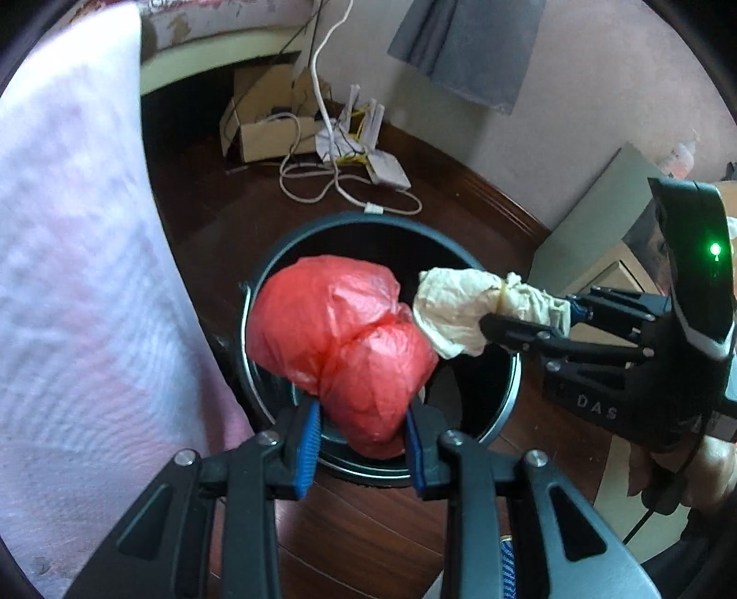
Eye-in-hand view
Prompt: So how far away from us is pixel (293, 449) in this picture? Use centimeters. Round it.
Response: Around 7 cm.

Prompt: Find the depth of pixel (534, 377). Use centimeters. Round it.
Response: That's 51 cm.

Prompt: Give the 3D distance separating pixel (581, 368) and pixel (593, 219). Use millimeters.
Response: 569 mm

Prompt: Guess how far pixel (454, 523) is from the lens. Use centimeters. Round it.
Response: 5 cm, roughly.

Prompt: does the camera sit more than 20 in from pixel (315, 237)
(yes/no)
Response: No.

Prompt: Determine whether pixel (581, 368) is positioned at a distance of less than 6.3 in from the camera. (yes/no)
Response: Yes.

